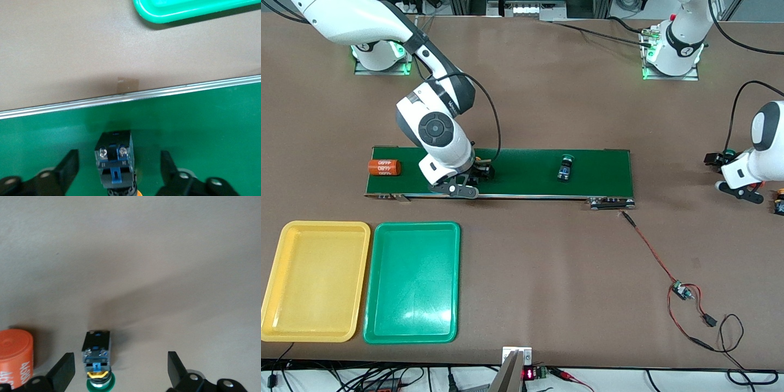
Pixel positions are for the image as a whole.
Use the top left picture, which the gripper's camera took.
Is the spot at column 196, row 167 nearer the camera than the yellow-capped dark push-button switch @ column 114, row 159, or is it the reverse? Return JSON.

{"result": "yellow-capped dark push-button switch @ column 114, row 159"}

I'm wondering how far the yellow-capped dark push-button switch @ column 114, row 159 is from the spot at column 16, row 70. Measure in mm. Return JSON.

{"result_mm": 189}

Distance of the spot at column 16, row 70 from the lens in mm? Return JSON.

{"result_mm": 213}

How far is the spot at column 189, row 54 from the spot at column 109, row 119 in mm? Return JSON.

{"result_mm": 133}

Can you tell if the spot at column 135, row 14 is more than 300mm away from the camera? Return JSON.

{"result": false}

